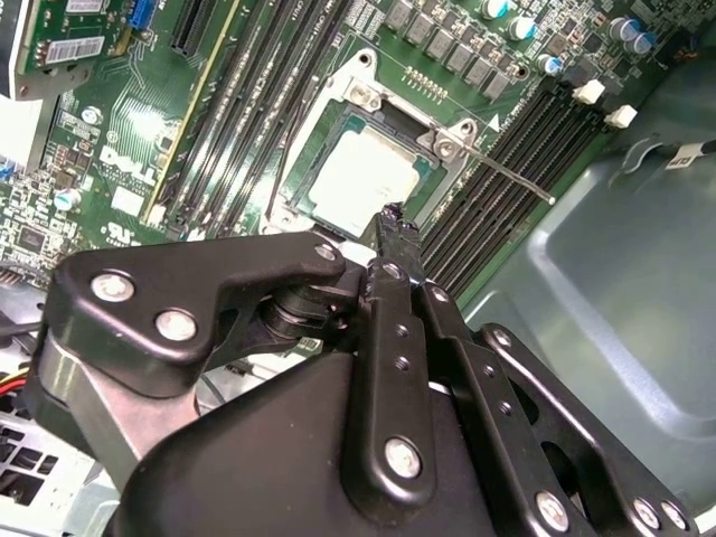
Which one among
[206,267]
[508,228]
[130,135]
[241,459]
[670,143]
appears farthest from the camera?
[508,228]

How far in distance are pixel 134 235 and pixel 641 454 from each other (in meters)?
0.23

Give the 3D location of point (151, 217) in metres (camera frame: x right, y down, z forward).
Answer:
(-0.093, -0.022, 0.200)

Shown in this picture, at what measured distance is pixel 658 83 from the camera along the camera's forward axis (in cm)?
19.9

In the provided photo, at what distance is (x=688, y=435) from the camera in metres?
0.13

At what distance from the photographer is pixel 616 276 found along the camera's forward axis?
18.0cm

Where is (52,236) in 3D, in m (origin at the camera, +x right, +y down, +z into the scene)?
(-0.157, -0.015, 0.225)

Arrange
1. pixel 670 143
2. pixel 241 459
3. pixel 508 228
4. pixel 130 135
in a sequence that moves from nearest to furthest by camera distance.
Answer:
pixel 241 459 < pixel 670 143 < pixel 130 135 < pixel 508 228

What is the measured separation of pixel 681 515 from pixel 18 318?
30.5 centimetres

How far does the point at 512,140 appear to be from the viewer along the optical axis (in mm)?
208

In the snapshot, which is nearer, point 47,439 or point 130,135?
point 130,135

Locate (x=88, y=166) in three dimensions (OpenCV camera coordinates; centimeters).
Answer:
(-12.7, -4.7, 20.8)

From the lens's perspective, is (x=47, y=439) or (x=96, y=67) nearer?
(x=96, y=67)

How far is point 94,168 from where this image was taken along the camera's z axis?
0.685ft

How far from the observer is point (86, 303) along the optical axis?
2.48 inches

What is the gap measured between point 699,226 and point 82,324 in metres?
0.19

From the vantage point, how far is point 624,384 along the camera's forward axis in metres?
0.15

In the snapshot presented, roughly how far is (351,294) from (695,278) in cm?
12.3

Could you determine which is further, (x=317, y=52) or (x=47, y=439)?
(x=47, y=439)

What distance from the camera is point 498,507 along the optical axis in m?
0.07

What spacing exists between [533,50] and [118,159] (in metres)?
0.19

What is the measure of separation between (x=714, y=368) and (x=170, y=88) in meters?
0.23

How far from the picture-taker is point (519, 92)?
198 millimetres
